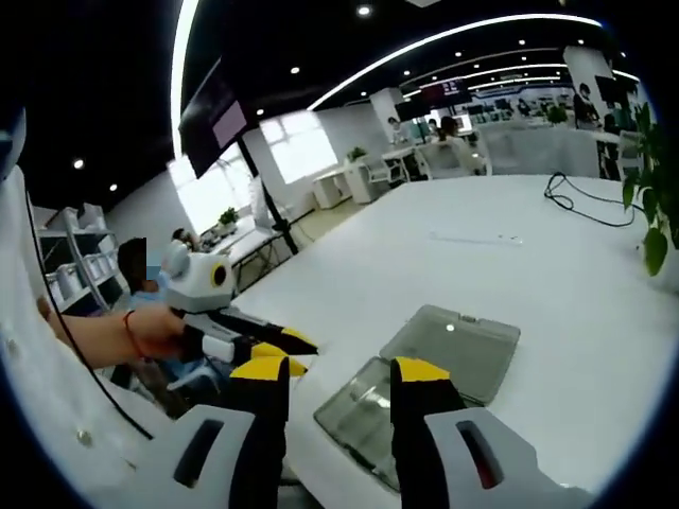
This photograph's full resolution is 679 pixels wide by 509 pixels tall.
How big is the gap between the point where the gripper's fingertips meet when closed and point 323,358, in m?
0.255

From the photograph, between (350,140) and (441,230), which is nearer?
(441,230)

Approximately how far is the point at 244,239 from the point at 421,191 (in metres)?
0.886

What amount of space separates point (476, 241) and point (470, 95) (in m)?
2.422

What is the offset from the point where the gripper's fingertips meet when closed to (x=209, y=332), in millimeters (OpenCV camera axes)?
(-124, 5, 48)

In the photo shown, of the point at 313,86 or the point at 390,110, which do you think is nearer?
the point at 313,86

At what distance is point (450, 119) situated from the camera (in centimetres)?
153.2

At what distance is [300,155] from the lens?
5030 mm

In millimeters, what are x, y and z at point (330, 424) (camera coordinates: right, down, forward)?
(-12, 198, 217)

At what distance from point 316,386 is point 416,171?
405.7 cm

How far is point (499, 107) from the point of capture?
3709mm

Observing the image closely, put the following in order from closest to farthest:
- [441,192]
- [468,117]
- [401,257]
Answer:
[401,257] → [441,192] → [468,117]

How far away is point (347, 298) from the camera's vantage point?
0.485 meters

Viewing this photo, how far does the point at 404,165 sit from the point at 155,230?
5085mm

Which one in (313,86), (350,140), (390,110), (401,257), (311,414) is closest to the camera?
(311,414)

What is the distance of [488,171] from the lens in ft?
4.566

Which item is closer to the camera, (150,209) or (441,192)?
(441,192)

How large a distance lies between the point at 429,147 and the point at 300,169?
3.933m

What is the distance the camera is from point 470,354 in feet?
0.738

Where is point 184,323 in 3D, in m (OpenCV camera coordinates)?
(-0.159, 0.066, 0.182)

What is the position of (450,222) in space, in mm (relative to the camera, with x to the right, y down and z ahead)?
(321, -110, 594)

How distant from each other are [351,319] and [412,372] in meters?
0.337

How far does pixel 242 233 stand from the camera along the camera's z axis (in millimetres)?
2224

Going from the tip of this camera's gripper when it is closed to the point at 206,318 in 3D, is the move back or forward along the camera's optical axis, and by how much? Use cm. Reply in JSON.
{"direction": "forward", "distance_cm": 7.0}

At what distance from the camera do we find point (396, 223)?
0.747 metres

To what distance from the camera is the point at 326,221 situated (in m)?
4.049

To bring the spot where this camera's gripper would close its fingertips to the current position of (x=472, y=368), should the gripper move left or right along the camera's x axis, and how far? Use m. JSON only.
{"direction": "right", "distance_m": 0.150}
